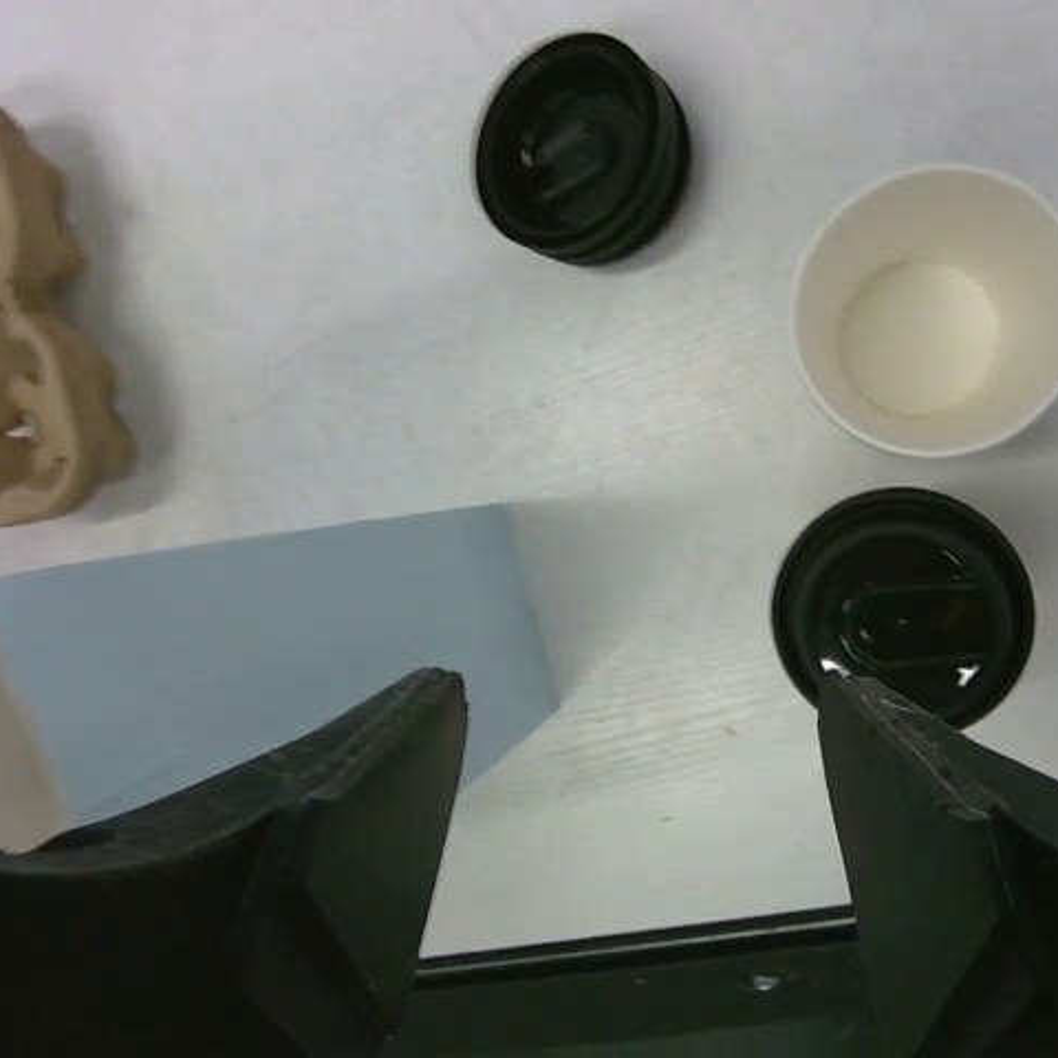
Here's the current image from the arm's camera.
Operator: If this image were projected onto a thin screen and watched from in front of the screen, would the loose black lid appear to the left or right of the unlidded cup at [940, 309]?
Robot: left
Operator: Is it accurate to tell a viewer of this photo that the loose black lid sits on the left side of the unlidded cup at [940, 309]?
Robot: yes
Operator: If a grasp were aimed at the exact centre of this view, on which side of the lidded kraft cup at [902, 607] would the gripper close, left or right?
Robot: left
